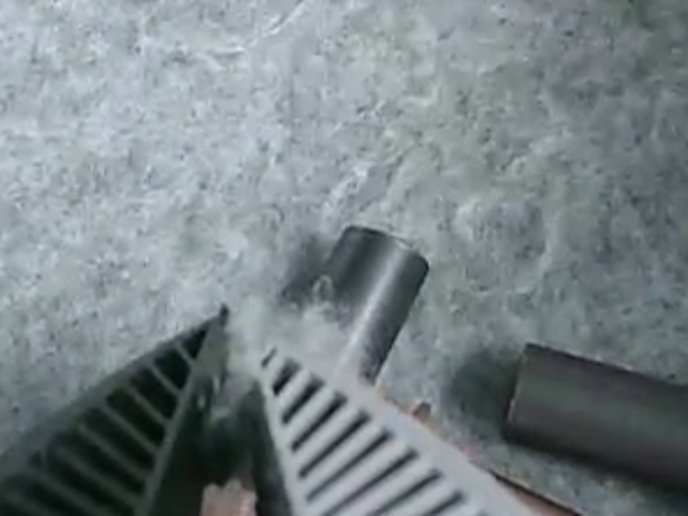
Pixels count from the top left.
(1) Estimate depth: the point at column 656, row 376.
Solution: 190 mm
(2) I want to know how far the point at column 140, row 366 is from the camera.
Solution: 119 mm
(3) Depth to the point at column 98, row 443, please.
Solution: 106 mm
(4) Camera-to-point at column 506, row 276 range?
Solution: 200 mm
